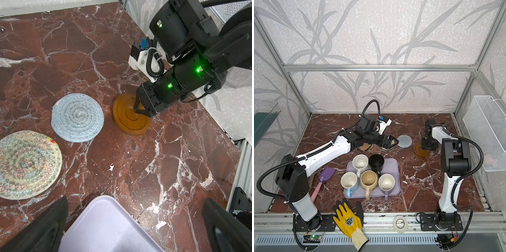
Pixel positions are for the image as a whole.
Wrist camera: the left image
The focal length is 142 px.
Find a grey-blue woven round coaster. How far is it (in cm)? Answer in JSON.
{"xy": [77, 118], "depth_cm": 30.2}
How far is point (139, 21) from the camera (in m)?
0.596
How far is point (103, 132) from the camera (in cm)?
32.3
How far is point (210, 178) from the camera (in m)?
0.421
